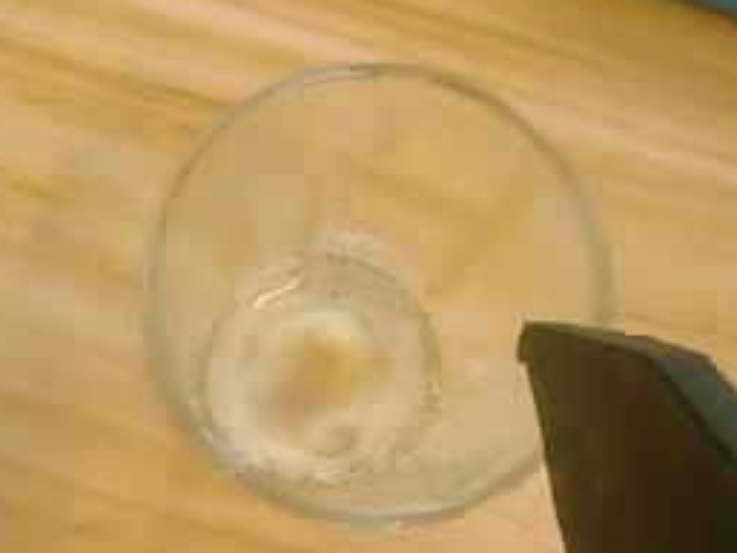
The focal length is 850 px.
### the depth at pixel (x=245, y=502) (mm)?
From the viewpoint of this photo, pixel (x=245, y=502) is 203 millimeters away.

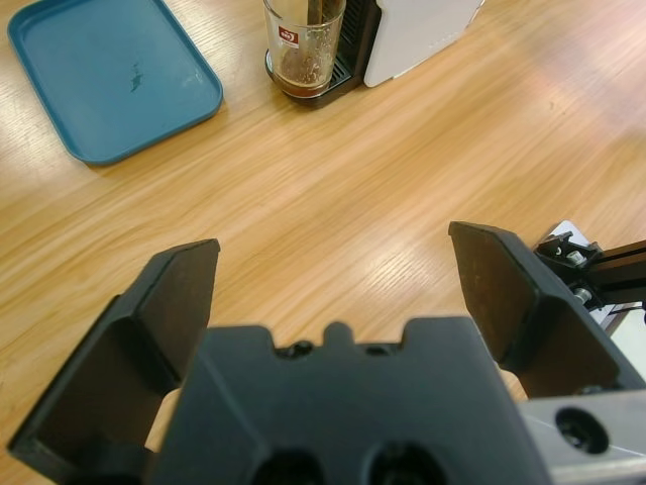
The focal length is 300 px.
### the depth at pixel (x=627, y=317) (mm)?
From the viewpoint of this photo, pixel (x=627, y=317) is 346 millimeters away.

